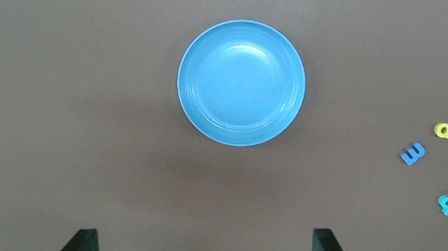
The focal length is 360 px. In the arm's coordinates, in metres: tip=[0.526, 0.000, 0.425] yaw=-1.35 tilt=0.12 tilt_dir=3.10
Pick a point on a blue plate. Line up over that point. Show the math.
Blue plate: pixel (242, 81)
Where the gripper would land: (231, 84)
Offset right in the image ≈ 0.017 m
Offset up in the image ≈ 0.003 m
Image right, in the arm's axes = (cos(yaw), sin(yaw)) = (cos(-1.35), sin(-1.35)) = (0.219, -0.976)
Image up, in the arm's axes = (-sin(yaw), cos(yaw)) = (0.976, 0.219)
Move = offset right · image right + offset up · image up = 0.017 · (0.219, -0.976) + 0.003 · (0.976, 0.219) = (0.007, -0.016) m
Goal = tip + move = (0.526, 0.000) + (0.007, -0.016) = (0.533, -0.016) m
Distance to move = √(0.007² + (-0.016)²) = 0.017 m
Lined up already (within 0.02 m)? 0.017 < 0.02, so yes
